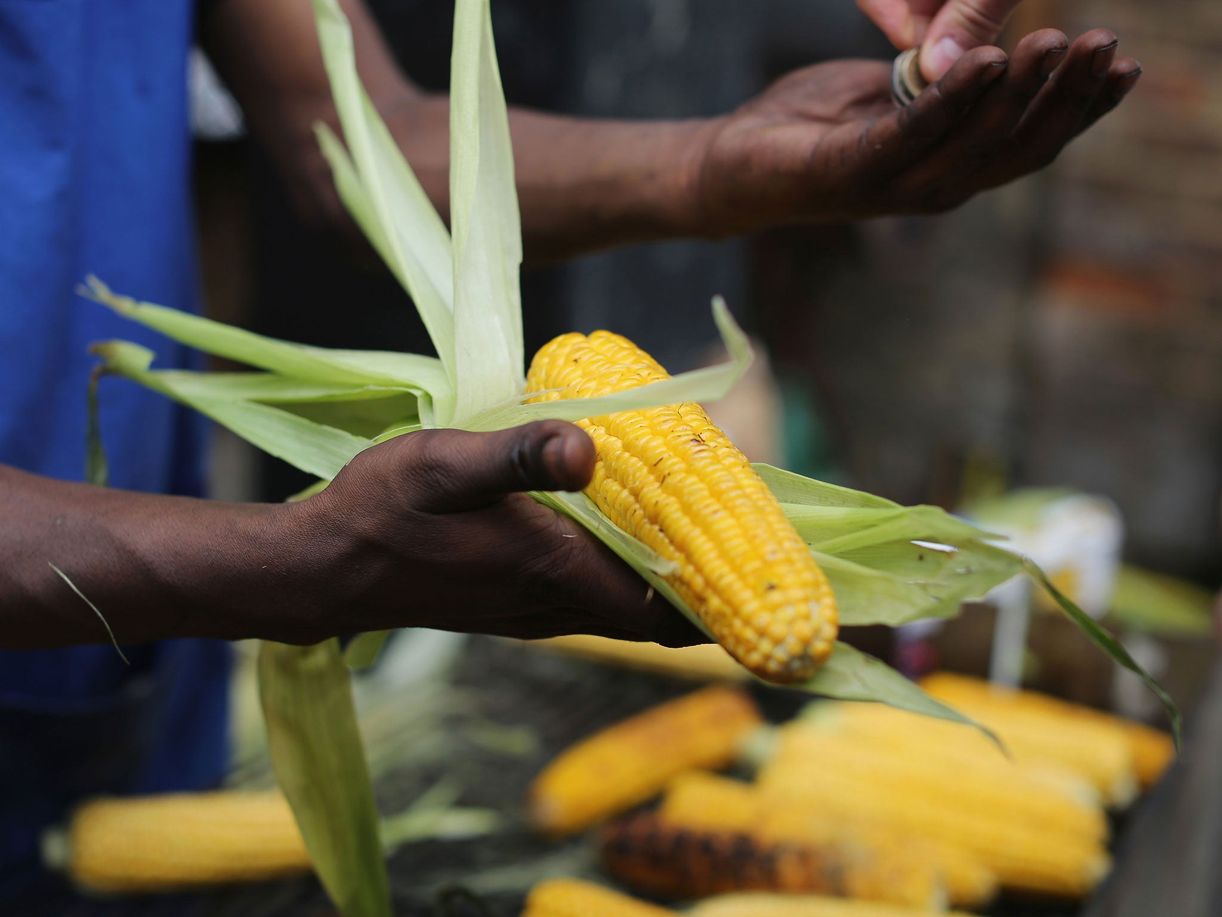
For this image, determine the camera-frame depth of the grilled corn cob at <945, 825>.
The grilled corn cob at <945, 825> is at a depth of 67.4 centimeters.

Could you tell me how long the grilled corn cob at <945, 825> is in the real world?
The estimate for the length of the grilled corn cob at <945, 825> is 17.0 centimeters.

